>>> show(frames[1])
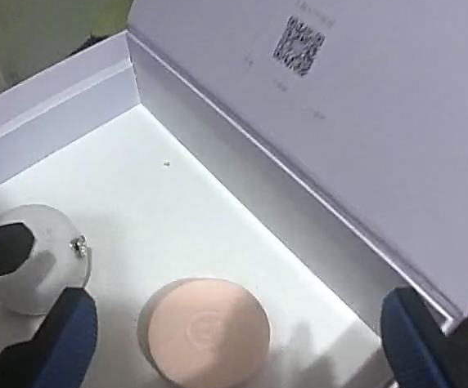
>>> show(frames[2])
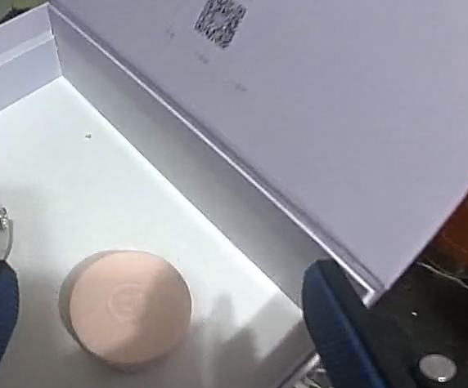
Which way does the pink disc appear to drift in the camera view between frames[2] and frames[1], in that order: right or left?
right
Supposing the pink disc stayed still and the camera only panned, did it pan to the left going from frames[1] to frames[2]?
no
